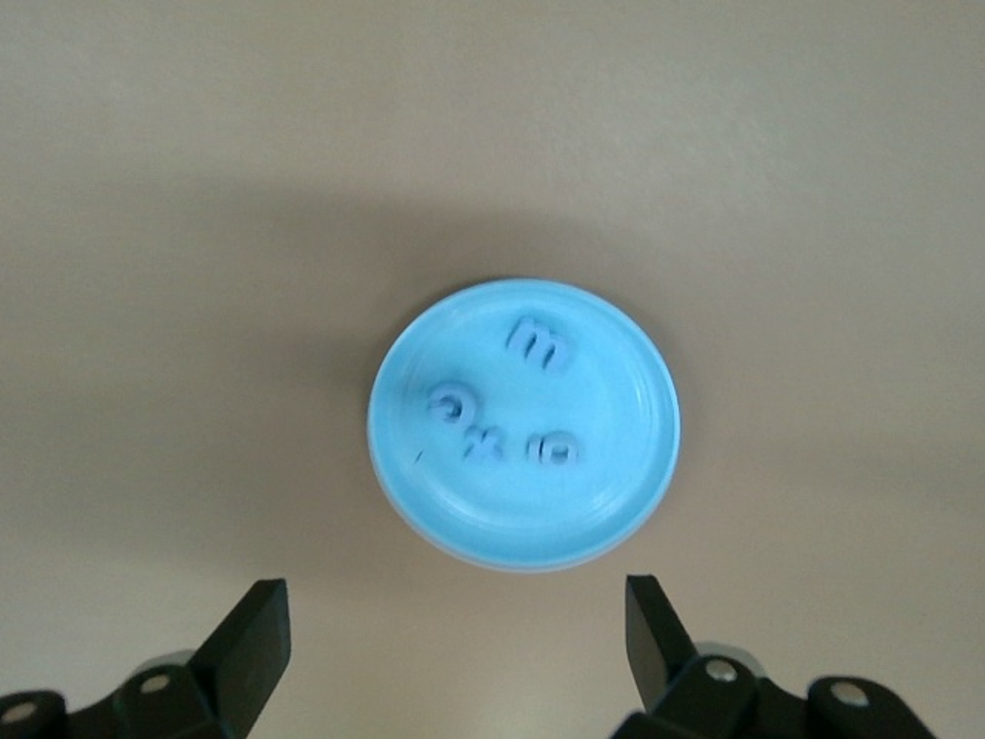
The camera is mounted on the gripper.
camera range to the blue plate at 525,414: 16 in.
